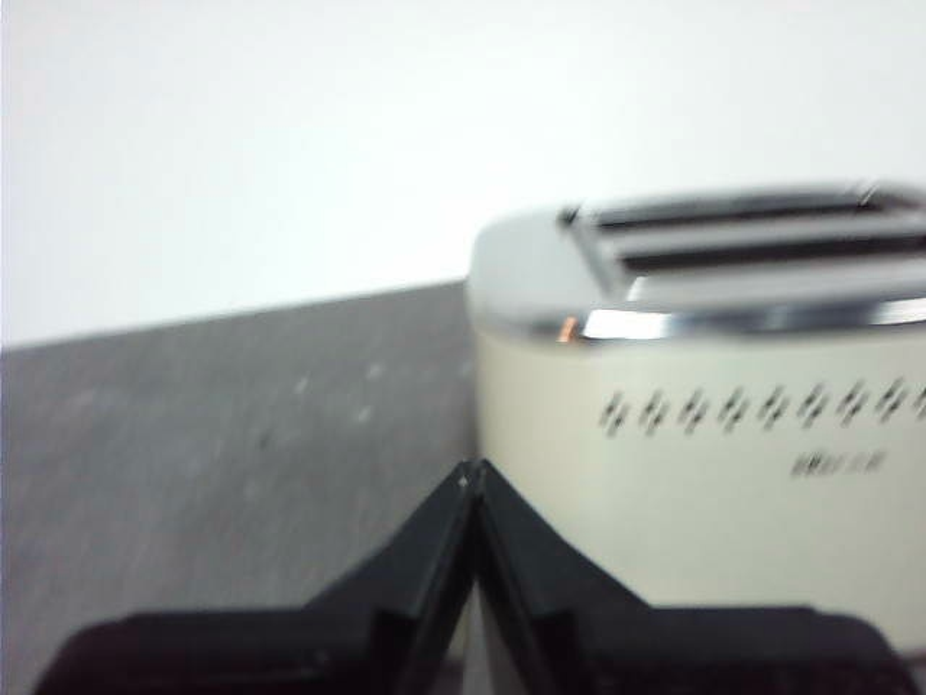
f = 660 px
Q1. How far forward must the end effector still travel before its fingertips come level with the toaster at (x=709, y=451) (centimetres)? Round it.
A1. 9 cm

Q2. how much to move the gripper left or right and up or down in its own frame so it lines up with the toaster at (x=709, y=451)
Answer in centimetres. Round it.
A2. Right: 8 cm; down: 4 cm

